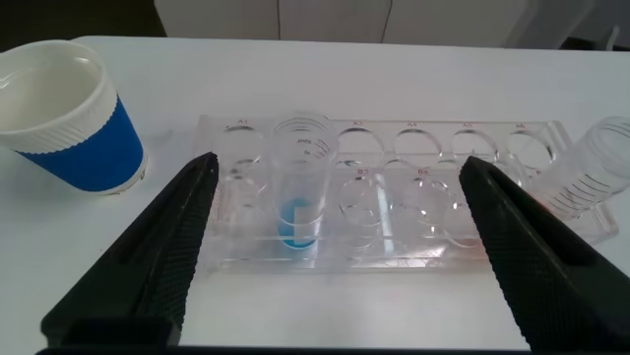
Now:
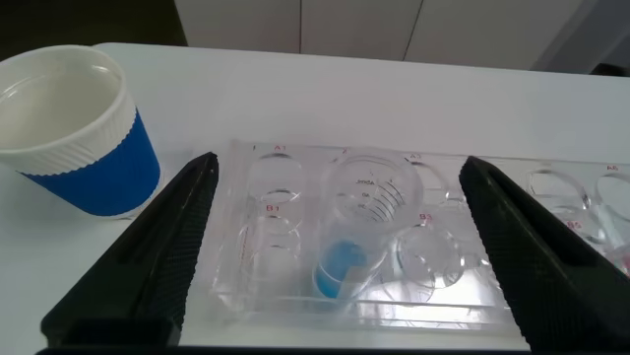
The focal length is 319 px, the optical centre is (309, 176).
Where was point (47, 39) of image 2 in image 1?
[20, 35]
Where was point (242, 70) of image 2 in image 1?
[214, 57]
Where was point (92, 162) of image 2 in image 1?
[81, 140]
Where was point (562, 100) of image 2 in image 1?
[503, 72]
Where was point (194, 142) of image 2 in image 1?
[172, 125]
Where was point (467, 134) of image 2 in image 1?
[417, 107]
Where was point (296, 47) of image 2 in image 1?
[275, 34]
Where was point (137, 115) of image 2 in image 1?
[118, 100]
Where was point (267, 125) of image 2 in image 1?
[238, 107]
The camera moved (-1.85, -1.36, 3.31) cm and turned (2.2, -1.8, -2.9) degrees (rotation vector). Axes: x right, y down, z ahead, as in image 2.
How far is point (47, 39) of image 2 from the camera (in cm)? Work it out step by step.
Match in image 1: (20, 35)
Lens distortion: small
With the camera's turn undone = (20, 35) rotated by (-2.2, 1.8, 2.9) degrees = (49, 39)
Shift in x = 49 - 47 = 2 px, too small to triangulate
Estimated depth: about 151.8 cm
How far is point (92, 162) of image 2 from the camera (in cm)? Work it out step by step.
Match in image 1: (81, 140)
Lens distortion: small
With the camera's turn undone = (81, 140) rotated by (-2.2, 1.8, 2.9) degrees = (98, 142)
Shift in y = 142 - 162 = -20 px
Pixels from centre = 142 - 176 = -34 px
Depth = (focal length * move down - pixels from centre * move ahead) / shift = (319 * (-1.36) - (-34) * 3.31) / (-20) = (-433.84 - (-112.54)) / (-20) = -321.3 / (-20) = 16.1 cm
